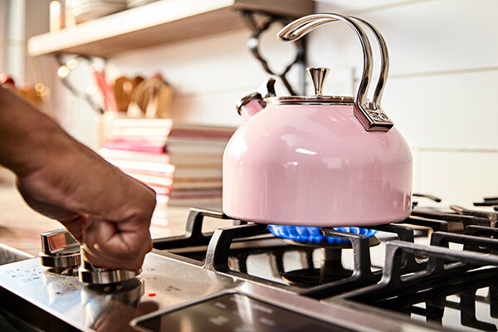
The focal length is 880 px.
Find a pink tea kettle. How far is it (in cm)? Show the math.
Pixel: (319, 151)
Edges: (242, 219), (387, 75)
Apparent size = sqrt((387 - 242)^2 + (219 - 75)^2) = 204 px
Physical size: about 23.0 cm
Depth = focal length * physical size / apparent size = 880 * 23.0 / 204 = 99.2 cm
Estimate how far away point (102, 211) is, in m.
0.84
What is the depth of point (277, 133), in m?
1.01
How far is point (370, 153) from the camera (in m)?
0.99
